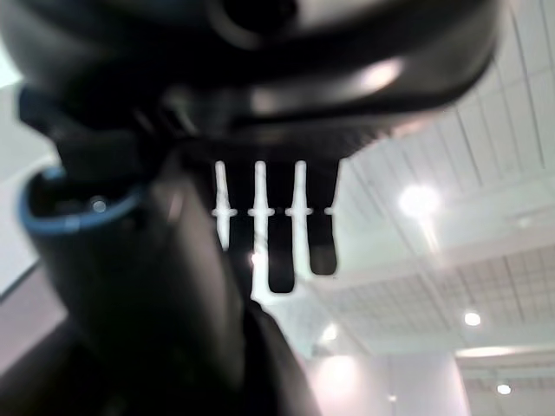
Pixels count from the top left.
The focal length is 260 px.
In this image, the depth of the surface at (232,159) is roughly 10 cm.
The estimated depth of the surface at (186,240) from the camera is 7 cm.
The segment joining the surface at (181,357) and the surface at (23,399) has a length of 4 cm.
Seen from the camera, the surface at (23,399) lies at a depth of 7 cm.
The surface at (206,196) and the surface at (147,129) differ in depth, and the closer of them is the surface at (147,129).
